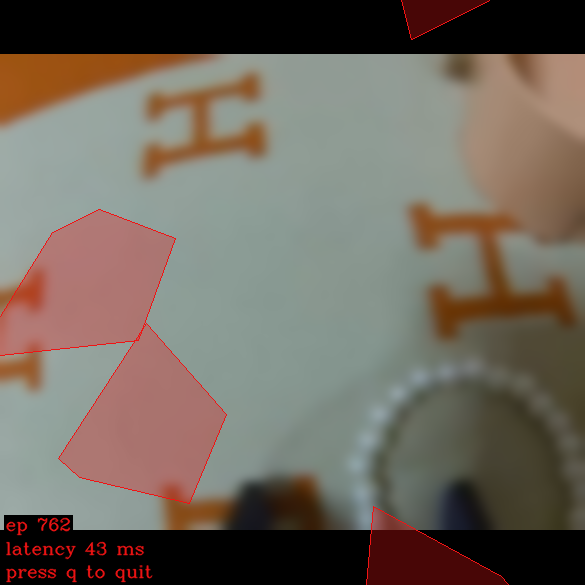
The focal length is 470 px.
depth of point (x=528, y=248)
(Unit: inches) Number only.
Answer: 5.3
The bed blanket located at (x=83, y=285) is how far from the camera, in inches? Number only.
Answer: 5.9
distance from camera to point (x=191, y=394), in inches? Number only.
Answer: 5.2
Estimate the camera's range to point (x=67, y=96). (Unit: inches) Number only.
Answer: 7.4
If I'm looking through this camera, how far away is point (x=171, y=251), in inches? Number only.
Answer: 5.9
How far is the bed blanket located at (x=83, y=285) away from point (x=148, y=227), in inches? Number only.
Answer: 1.2
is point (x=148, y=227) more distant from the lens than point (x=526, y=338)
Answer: Yes.
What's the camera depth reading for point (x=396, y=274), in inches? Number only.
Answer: 5.4
